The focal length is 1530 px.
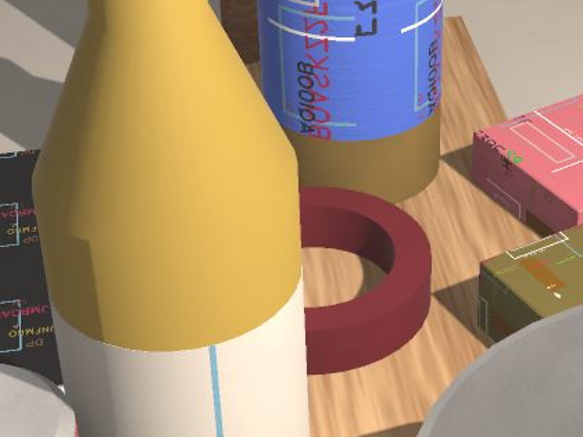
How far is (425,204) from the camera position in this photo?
74.7 centimetres

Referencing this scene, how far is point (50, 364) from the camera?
628 mm

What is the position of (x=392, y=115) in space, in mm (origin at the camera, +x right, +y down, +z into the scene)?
(47, -48, 719)

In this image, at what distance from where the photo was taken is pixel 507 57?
0.864m

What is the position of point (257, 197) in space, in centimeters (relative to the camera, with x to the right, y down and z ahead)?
(-0.9, -0.6, 41.6)

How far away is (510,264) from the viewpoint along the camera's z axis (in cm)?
64.5

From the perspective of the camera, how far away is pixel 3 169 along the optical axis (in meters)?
0.750

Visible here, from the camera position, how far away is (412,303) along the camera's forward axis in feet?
2.141

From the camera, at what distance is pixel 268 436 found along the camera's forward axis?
0.461 metres

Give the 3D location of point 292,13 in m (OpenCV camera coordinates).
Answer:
(0.000, -0.093, 0.694)

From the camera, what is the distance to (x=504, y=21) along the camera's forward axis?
0.899 m

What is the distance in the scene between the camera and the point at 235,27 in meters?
0.855
